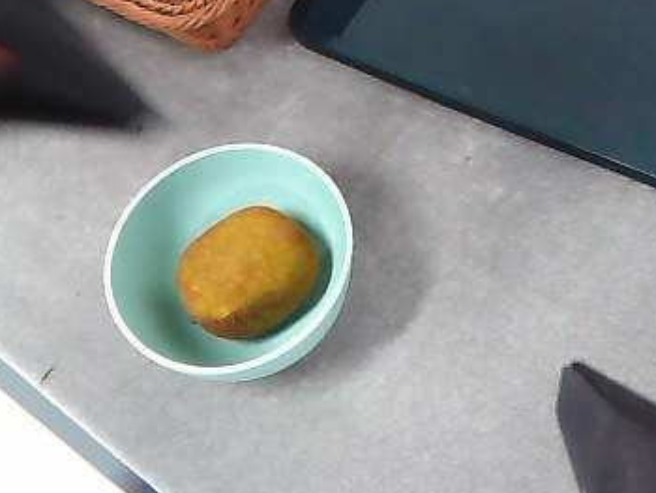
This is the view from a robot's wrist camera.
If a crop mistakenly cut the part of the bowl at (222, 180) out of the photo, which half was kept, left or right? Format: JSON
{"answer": "right"}
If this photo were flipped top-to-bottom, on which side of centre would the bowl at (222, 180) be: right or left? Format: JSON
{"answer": "left"}
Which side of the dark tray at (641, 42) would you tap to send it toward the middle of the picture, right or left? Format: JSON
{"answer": "right"}
